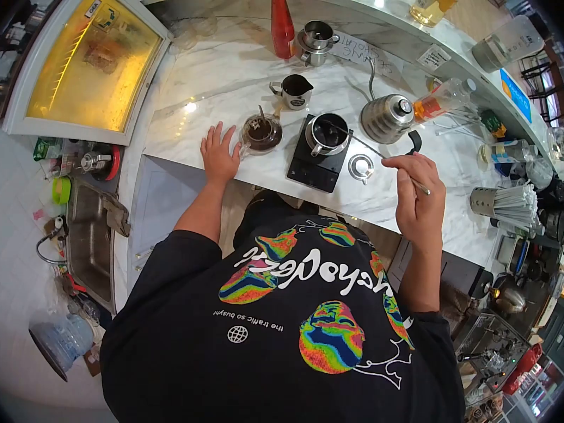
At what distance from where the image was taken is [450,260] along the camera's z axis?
0.80 meters

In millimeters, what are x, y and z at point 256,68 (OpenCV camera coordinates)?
(-76, -436, 553)

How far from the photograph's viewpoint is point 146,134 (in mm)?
589

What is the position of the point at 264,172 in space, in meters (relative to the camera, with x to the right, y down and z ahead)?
(-0.048, -0.106, 0.584)

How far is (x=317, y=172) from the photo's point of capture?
0.56 meters

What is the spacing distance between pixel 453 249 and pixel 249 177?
2.396ft

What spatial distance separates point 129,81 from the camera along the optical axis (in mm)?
449

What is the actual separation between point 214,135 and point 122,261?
592 mm

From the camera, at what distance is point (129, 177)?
61.5 cm

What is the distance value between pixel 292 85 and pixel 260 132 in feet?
0.53

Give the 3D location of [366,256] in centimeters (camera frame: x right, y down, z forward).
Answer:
(14.6, 7.6, 35.1)

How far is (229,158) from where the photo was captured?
560 mm

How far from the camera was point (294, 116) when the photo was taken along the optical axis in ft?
1.82

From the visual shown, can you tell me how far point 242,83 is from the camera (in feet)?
1.86

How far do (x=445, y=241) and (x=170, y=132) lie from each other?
3.189 feet

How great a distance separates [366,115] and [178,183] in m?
0.85

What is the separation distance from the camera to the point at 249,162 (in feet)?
1.92

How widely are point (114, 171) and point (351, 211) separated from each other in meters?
0.80
